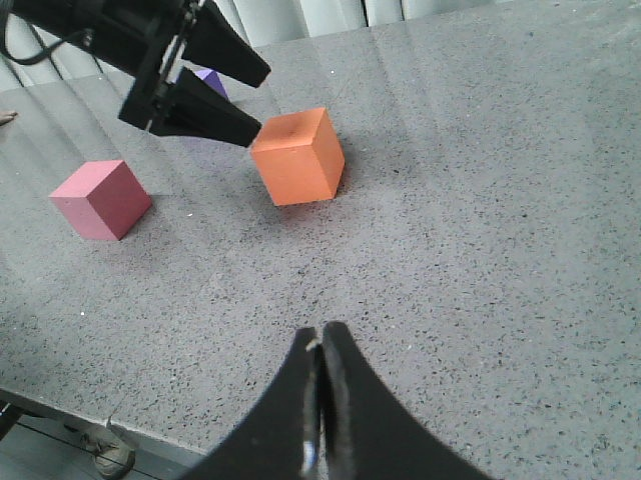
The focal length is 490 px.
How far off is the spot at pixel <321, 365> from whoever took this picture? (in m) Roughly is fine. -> It's 0.09 m away.
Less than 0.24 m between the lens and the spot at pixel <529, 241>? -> No.
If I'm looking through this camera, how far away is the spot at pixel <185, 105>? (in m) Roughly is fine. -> 0.36 m or so.
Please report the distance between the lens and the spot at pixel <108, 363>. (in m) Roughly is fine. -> Depth: 0.38 m.
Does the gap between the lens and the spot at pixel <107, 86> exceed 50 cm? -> Yes.
